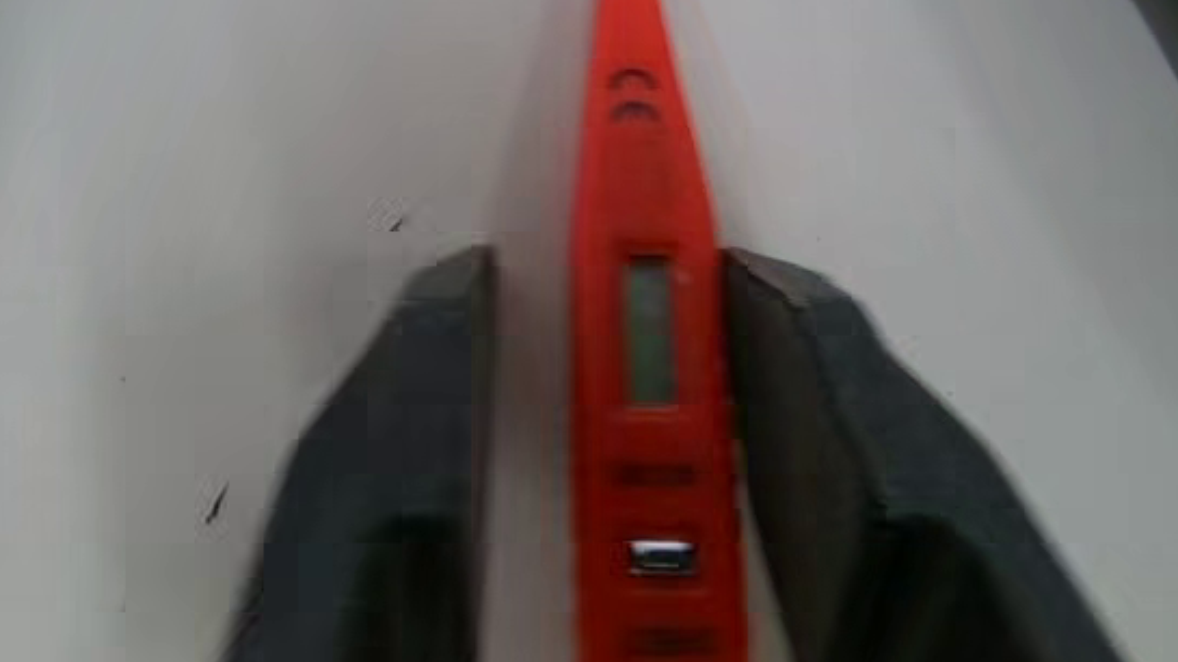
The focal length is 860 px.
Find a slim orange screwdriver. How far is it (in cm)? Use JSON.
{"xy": [638, 299], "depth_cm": 9.3}
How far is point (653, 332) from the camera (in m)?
0.092
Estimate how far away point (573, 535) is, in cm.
9.1
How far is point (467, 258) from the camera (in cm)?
10.0
